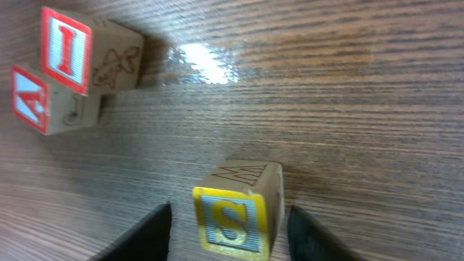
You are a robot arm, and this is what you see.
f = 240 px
**Question:** Is it true that the red drawing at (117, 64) is anywhere but the right half of the image?
**Answer:** yes

**Question:** To drag the red drawing away from the centre of the photo, which way should it be pulled, right or left?
**Answer:** left

**Question:** If the picture were flipped upside down, would the red drawing be below the red-lettered cube at (56, 111)?
**Answer:** yes

**Question:** Compared with the red drawing, does the red-lettered cube at (56, 111) have more room between it and the photo's bottom edge?
**Answer:** no

**Question:** If the red-lettered cube at (56, 111) were pushed sideways toward the image's nearest edge, would it go right or left?
**Answer:** left

